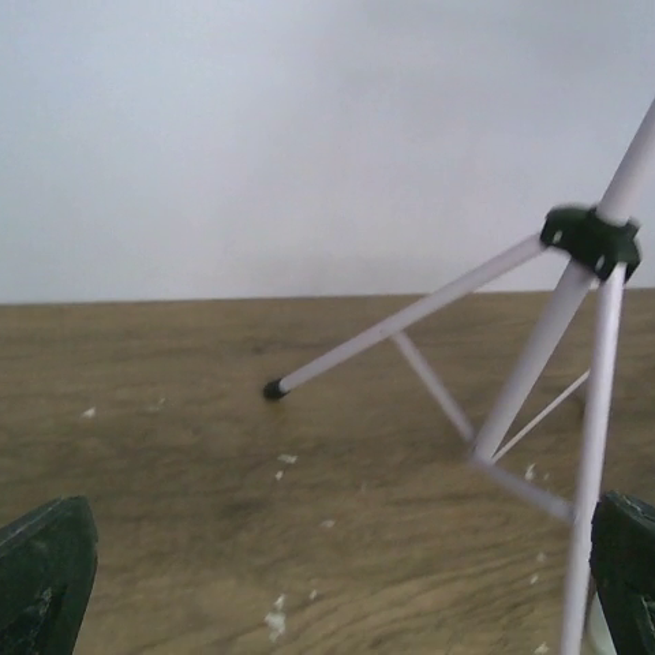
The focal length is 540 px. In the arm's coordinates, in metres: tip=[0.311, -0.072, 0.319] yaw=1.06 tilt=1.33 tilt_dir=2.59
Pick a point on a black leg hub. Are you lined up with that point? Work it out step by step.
Black leg hub: pixel (595, 239)
Going straight down, the gripper lands: below the picture
Gap right in the picture ≈ 0.159 m
Gap up in the picture ≈ 0.226 m
Picture right, in the arm's axes = (cos(yaw), sin(yaw)) = (cos(1.06), sin(1.06)) = (0.489, 0.872)
Picture up, in the arm's axes = (-sin(yaw), cos(yaw)) = (-0.872, 0.489)
Move = gap right × picture right + gap up × picture up = 0.159 × (0.489, 0.872) + 0.226 × (-0.872, 0.489) = (-0.119, 0.249) m
New position = tip + move = (0.311, -0.072) + (-0.119, 0.249) = (0.192, 0.177) m
Length of the move = √((-0.119)² + 0.249²) = 0.276 m
Lined up (within 0.02 m)? 0.276 ≥ 0.02, so no
